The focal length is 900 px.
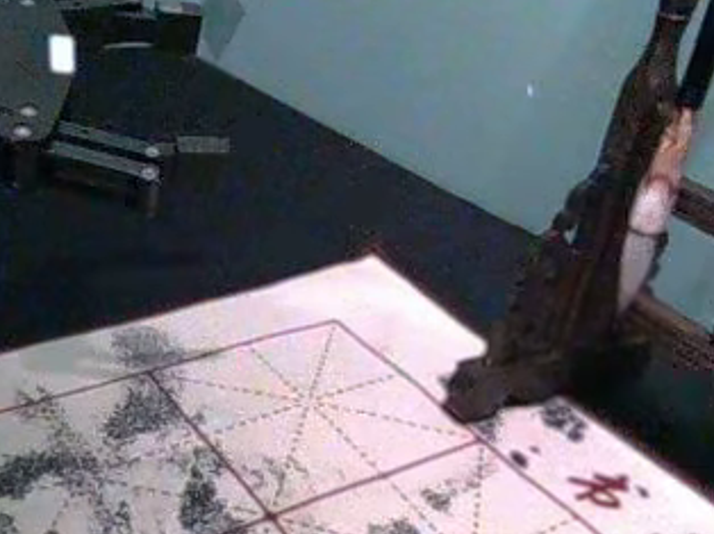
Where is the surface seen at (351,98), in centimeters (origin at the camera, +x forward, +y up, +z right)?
(64.9, 11.6, -0.6)

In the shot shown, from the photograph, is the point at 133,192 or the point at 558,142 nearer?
the point at 133,192

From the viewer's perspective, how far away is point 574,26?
49.9 cm

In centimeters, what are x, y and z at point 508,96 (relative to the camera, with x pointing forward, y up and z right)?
(54.0, 9.5, 8.4)

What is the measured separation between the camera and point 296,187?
22.19 inches

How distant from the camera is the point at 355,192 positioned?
0.566 meters

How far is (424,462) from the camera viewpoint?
13.51 inches

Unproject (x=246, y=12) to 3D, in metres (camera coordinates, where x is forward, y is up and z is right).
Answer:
(0.731, 0.201, -0.089)

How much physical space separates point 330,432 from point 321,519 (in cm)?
5.0

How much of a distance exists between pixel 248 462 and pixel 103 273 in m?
0.157

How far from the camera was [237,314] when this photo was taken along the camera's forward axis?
16.60 inches

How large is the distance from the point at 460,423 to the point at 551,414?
1.61 inches

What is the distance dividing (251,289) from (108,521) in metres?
0.173

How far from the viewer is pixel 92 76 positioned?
722mm

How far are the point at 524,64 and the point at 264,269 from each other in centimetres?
18.9

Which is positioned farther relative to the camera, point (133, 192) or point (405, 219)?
point (405, 219)

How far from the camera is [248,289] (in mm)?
443

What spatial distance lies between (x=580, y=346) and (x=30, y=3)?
0.251m

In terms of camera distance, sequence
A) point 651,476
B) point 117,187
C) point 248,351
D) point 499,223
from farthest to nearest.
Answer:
point 499,223, point 248,351, point 651,476, point 117,187

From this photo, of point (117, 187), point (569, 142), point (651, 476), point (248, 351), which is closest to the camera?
point (117, 187)

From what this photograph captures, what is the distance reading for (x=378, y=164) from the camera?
61.2 centimetres

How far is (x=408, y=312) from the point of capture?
44.2 centimetres

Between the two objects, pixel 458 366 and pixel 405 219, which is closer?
pixel 458 366
